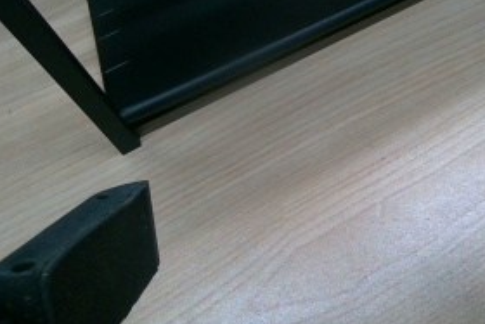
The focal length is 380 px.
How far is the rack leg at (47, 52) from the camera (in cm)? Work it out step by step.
Physical size ≈ 1.4 cm
Edges: (38, 61), (61, 40)
Apparent size = √((61 − 38)² + (61 − 40)²) = 31 px
Distance from the camera = focal length × physical size / apparent size = 380 × 1.4 / 31 = 17.2 cm
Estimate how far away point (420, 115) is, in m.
0.189
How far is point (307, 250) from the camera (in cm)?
16.0
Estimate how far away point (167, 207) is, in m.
0.192
